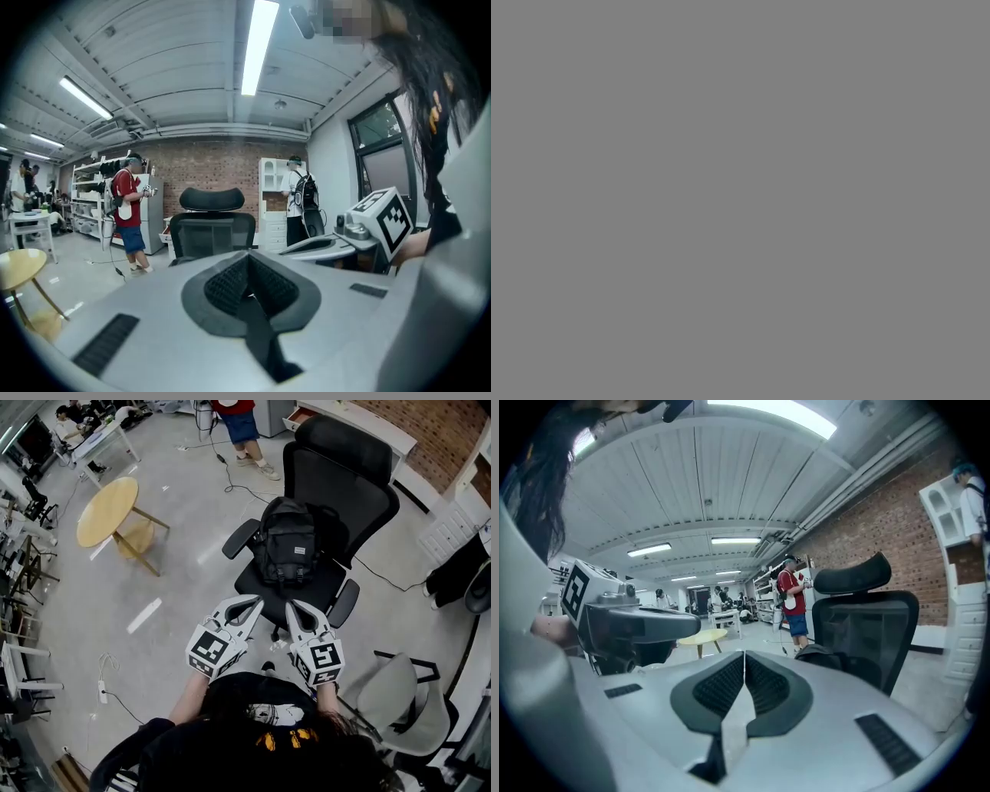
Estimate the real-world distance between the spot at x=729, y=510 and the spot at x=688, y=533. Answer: 1.18 m
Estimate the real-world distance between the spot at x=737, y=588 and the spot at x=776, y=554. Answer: 2.20 m
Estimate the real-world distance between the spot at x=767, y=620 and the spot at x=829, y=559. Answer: 2.82 m
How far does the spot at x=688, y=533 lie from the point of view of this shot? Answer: 2.47 m
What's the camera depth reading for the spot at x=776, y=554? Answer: 3.94 m
